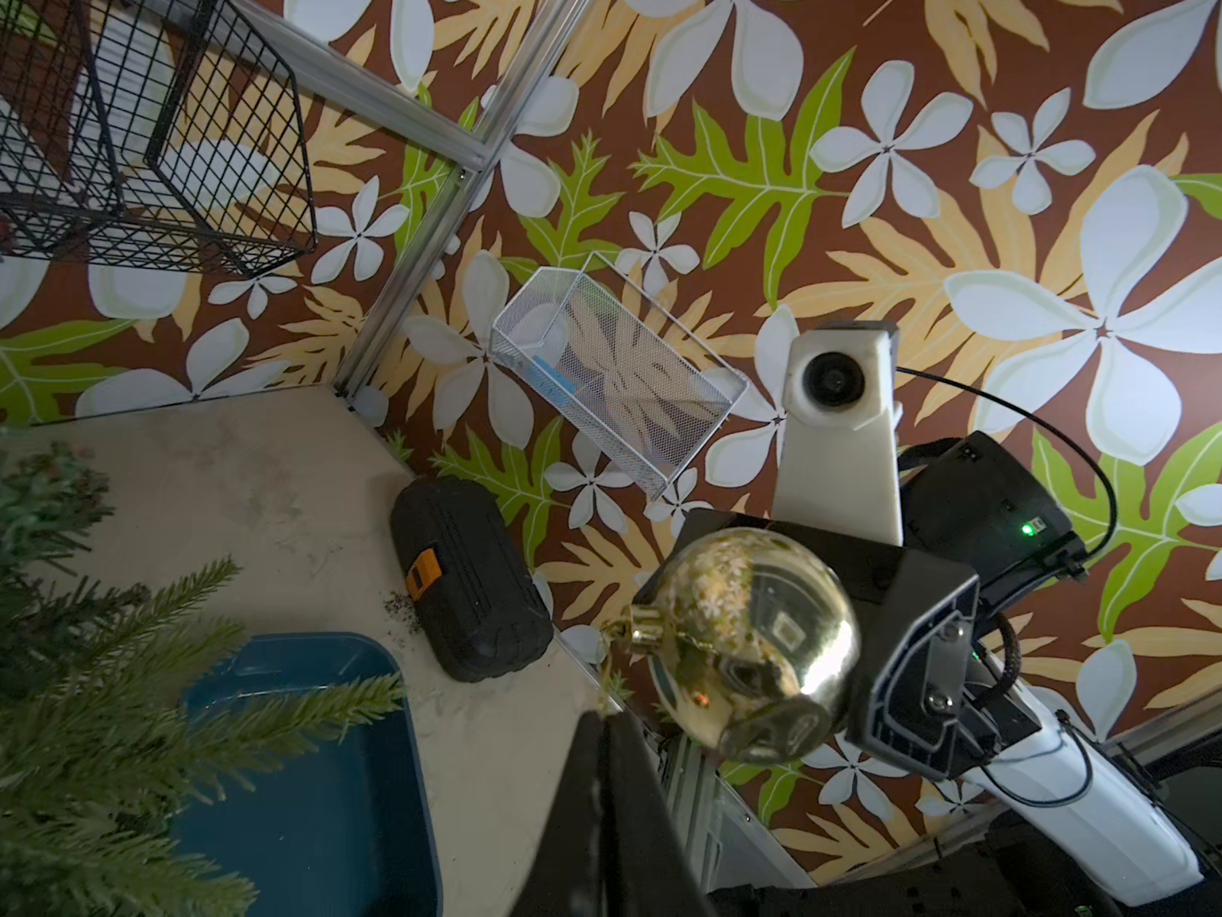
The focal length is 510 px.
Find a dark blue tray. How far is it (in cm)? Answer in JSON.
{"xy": [331, 842], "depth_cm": 40.4}
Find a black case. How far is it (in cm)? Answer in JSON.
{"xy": [483, 616], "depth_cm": 58.3}
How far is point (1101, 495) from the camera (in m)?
0.54
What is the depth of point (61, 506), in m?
0.15
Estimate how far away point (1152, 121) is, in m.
0.47
